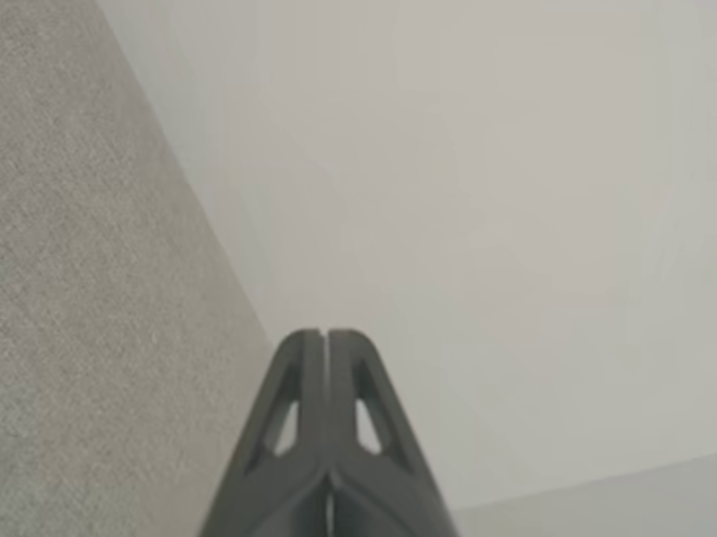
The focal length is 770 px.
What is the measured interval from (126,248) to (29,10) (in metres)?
0.113

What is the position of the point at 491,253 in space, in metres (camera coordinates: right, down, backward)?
(0.115, -0.013, -0.670)

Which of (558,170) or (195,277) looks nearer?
(195,277)

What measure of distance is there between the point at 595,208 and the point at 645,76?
11.3 centimetres

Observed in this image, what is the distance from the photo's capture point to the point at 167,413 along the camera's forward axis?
338 millimetres

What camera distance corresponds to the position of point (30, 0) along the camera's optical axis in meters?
0.337

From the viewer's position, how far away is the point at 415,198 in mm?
647

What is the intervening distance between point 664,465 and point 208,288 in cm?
56.0

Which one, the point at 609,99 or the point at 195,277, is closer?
the point at 195,277

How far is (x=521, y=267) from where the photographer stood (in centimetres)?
67.5

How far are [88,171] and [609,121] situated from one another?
1.379 ft

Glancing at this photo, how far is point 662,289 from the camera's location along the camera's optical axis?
0.679m

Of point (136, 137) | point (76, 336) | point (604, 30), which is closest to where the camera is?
point (76, 336)

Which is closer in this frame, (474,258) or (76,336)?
(76,336)

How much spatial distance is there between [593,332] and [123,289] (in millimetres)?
490

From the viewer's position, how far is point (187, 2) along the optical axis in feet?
1.881

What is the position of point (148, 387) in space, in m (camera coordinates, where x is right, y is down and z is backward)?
(-0.090, 0.051, -0.328)

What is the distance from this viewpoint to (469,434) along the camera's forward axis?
774 millimetres

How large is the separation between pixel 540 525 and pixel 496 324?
271 millimetres

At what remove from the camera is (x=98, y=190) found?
0.344m

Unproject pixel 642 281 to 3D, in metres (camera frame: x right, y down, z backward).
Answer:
(0.248, 0.012, -0.677)

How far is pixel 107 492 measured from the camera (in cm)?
27.2

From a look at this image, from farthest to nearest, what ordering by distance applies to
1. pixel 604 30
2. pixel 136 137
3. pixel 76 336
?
pixel 604 30 → pixel 136 137 → pixel 76 336
